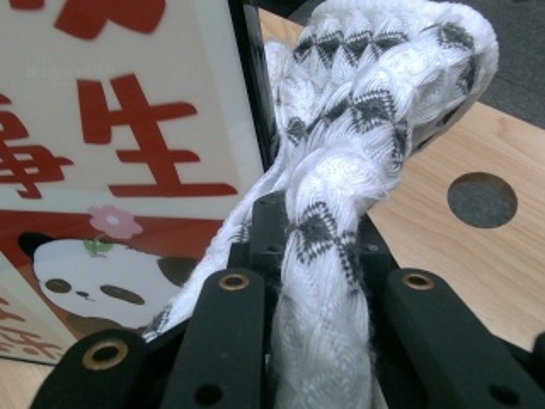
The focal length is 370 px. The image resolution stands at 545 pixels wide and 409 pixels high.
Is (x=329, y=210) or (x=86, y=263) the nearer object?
(x=329, y=210)

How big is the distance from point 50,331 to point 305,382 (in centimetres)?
23.4

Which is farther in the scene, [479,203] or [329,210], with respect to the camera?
[479,203]

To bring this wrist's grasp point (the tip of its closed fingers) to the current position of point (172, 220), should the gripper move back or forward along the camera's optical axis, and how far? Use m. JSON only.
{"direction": "forward", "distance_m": 0.031}

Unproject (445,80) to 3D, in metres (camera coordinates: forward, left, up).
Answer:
(0.083, -0.039, 0.028)

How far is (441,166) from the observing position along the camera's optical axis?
0.31 meters

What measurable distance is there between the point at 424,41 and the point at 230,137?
53mm

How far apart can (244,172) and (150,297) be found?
0.11 metres

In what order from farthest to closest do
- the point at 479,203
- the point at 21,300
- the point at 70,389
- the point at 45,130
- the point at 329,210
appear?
the point at 479,203
the point at 21,300
the point at 45,130
the point at 329,210
the point at 70,389

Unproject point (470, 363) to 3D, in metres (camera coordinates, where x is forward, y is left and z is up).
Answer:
(0.051, -0.028, -0.022)

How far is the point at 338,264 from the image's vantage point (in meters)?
0.07

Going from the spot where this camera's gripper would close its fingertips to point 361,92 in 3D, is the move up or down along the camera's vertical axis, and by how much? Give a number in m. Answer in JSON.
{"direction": "up", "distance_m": 0.032}

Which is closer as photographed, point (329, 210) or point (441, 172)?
point (329, 210)

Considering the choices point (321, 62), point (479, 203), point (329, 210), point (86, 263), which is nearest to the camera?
point (329, 210)

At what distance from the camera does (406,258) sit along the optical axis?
278mm

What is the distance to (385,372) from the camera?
0.07 metres

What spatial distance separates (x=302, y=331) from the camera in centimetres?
6.9

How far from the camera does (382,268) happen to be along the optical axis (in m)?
0.08

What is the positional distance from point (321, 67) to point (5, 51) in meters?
0.09

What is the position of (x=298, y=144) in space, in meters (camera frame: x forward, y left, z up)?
(0.091, -0.006, 0.015)

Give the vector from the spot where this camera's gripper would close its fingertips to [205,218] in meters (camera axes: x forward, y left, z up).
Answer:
(0.028, 0.034, 0.001)

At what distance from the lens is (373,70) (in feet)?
0.28

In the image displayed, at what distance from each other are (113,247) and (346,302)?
0.408 feet

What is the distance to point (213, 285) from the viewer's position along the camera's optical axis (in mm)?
71

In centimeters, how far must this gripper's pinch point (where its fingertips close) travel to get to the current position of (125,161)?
6.4

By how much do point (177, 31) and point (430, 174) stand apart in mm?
262

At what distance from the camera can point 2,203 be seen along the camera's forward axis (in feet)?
0.49
